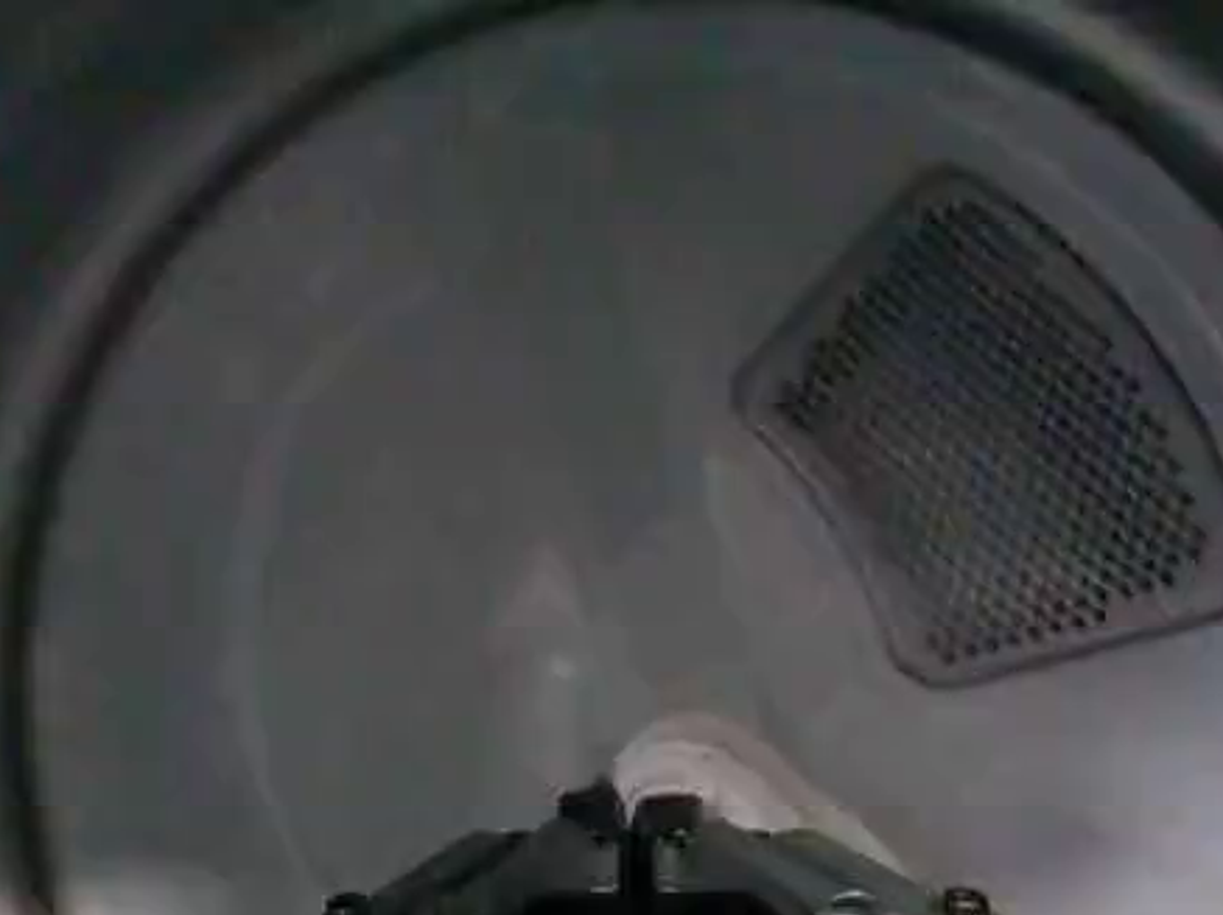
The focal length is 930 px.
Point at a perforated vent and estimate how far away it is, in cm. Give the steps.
Pixel: (989, 423)
Edges: (862, 235), (1114, 642)
Size in the image = sqrt((1114 - 862)^2 + (642 - 235)^2) = 479 px
Physical size: about 22.3 cm
Depth = focal length * physical size / size in the image = 930 * 22.3 / 479 = 43.3 cm
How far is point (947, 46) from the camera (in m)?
0.43
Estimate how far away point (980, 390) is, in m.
0.43
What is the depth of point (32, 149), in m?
0.38
